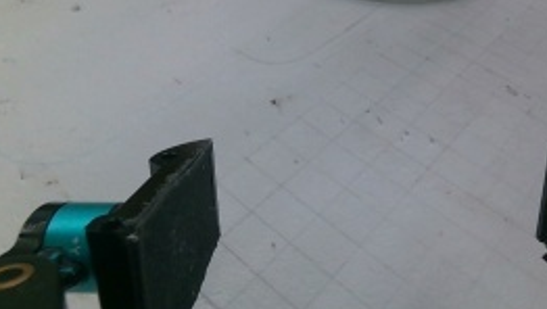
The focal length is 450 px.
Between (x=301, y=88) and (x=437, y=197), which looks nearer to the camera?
(x=437, y=197)

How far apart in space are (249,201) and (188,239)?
12.3 cm

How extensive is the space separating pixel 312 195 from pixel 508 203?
9.6 cm

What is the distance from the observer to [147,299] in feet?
0.237

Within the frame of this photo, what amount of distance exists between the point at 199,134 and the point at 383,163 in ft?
0.312

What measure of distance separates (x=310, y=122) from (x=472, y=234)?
10.1 cm

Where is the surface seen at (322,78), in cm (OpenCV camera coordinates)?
(3.0, -4.6, 26.8)

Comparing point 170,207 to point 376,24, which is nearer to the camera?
point 170,207

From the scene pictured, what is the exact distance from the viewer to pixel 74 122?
0.798 feet

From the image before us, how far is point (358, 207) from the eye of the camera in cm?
20.9

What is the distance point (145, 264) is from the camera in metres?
0.072

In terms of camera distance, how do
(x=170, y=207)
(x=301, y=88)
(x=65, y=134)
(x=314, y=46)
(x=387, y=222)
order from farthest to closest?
(x=314, y=46), (x=301, y=88), (x=65, y=134), (x=387, y=222), (x=170, y=207)

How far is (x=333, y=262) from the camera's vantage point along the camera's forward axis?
0.628ft

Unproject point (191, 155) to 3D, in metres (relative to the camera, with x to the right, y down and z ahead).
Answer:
(-0.016, 0.000, 0.096)

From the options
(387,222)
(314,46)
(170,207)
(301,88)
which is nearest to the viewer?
(170,207)

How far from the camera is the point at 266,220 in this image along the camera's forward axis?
20.5cm

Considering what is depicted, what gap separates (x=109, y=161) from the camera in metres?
0.226

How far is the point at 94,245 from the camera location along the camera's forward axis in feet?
0.233

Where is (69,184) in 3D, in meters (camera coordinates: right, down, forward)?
(-0.091, 0.014, 0.218)

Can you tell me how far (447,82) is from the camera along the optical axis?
267 mm

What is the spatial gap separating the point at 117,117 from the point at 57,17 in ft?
0.342

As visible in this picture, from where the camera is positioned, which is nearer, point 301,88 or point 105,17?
point 301,88

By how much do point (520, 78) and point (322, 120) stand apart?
0.137 meters
